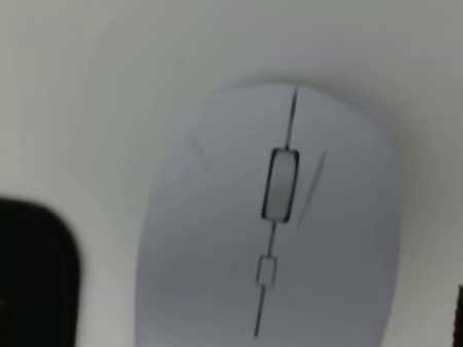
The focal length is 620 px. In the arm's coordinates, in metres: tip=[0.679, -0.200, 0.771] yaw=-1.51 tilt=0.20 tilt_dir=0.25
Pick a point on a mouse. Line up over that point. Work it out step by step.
Mouse: at (267, 250)
Spot straight below the gripper: (235, 256)
Error right in the image ≈ 0.008 m
Error up in the image ≈ 0.003 m
Image right, in the arm's axes = (cos(yaw), sin(yaw)) = (cos(-1.51), sin(-1.51)) = (0.061, -0.998)
Image up, in the arm's axes = (-sin(yaw), cos(yaw)) = (0.998, 0.061)
Move = error right * image right + error up * image up = 0.008 * (0.061, -0.998) + 0.003 * (0.998, 0.061) = (0.003, -0.008) m
Goal = tip + move = (0.679, -0.200) + (0.003, -0.008) = (0.682, -0.208) m
Length of the move = sqrt(0.003^2 + (-0.008)^2) = 0.009 m
Lined up before moving (within 0.02 m)? 0.009 < 0.02, so yes
